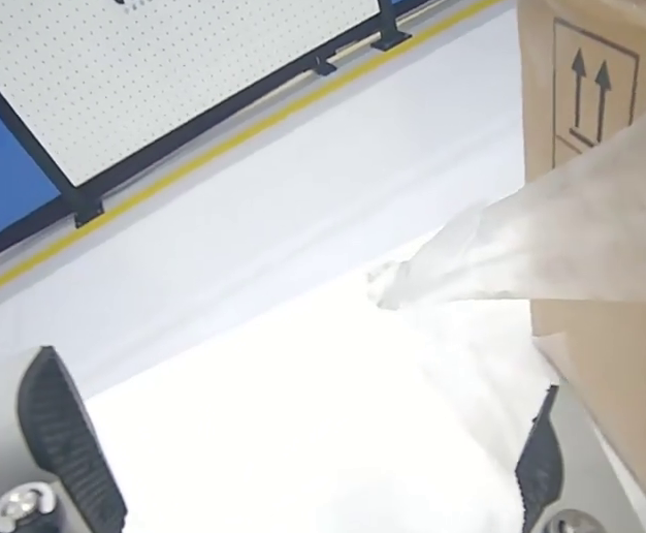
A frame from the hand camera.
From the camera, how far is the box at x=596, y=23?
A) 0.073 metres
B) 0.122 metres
B
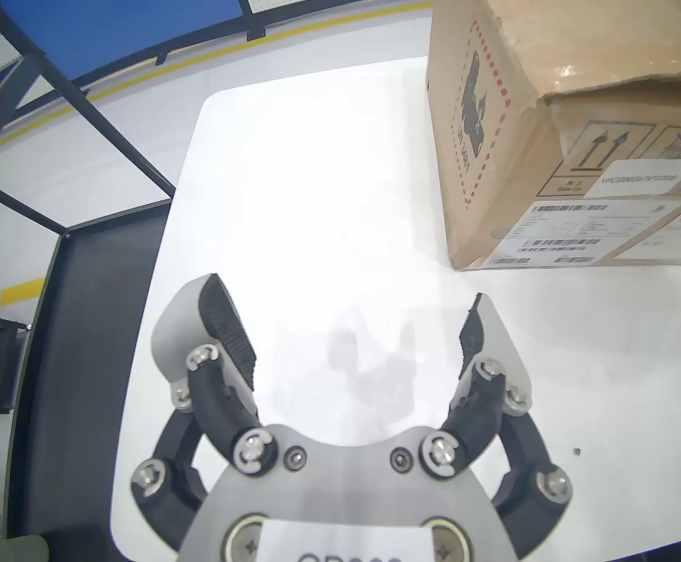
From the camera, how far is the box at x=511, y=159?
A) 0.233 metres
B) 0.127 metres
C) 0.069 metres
B
